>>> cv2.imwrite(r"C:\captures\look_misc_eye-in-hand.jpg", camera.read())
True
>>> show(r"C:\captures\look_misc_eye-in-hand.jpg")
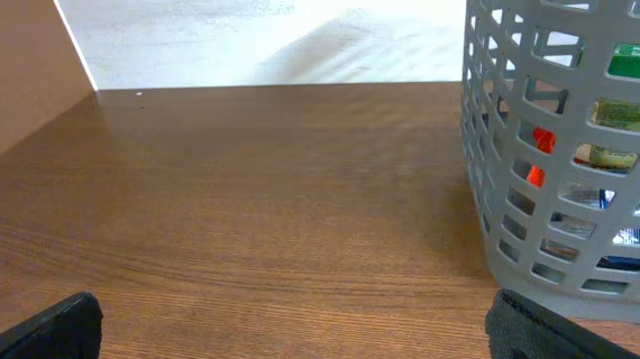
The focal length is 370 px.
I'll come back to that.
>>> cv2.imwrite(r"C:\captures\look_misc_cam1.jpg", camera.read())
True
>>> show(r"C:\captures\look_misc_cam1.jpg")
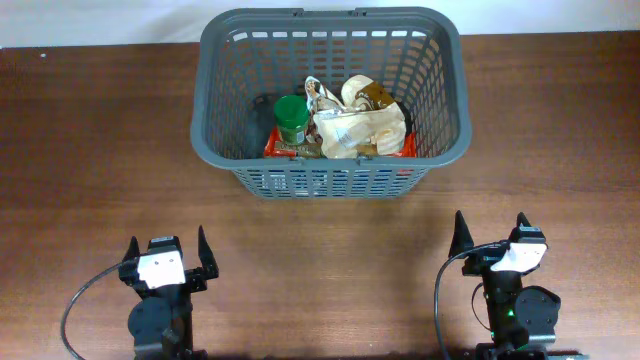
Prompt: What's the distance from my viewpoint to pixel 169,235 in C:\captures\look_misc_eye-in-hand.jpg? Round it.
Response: 14 inches

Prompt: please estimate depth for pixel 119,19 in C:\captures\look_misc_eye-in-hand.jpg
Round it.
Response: 24 inches

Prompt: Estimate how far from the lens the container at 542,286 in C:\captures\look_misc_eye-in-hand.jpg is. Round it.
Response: 10 inches

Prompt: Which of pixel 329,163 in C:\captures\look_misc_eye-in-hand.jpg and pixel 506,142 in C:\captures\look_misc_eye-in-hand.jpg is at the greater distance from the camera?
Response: pixel 329,163 in C:\captures\look_misc_eye-in-hand.jpg

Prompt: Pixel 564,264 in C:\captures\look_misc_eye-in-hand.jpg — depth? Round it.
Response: 9 inches

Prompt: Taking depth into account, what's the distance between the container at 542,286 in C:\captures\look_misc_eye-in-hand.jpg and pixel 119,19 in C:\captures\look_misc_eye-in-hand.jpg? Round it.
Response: 27 inches

